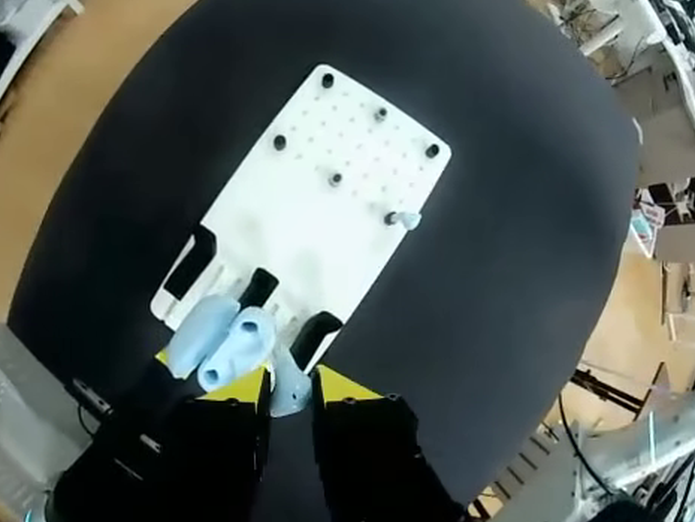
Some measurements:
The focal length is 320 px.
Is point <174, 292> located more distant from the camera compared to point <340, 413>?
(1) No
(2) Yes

(2) Yes

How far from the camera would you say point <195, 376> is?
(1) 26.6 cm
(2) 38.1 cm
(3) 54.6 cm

(1) 26.6 cm

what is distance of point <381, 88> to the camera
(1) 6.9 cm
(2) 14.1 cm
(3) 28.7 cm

(3) 28.7 cm

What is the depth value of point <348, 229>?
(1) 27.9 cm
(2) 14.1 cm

(1) 27.9 cm

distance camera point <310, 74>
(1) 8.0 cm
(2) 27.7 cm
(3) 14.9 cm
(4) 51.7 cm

(2) 27.7 cm

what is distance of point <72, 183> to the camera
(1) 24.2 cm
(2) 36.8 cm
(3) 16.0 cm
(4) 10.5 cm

(1) 24.2 cm

